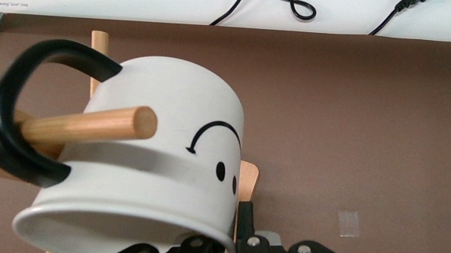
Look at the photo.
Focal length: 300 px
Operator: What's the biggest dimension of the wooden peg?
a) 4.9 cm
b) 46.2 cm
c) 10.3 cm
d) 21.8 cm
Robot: a)
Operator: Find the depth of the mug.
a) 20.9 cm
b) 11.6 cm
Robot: b)
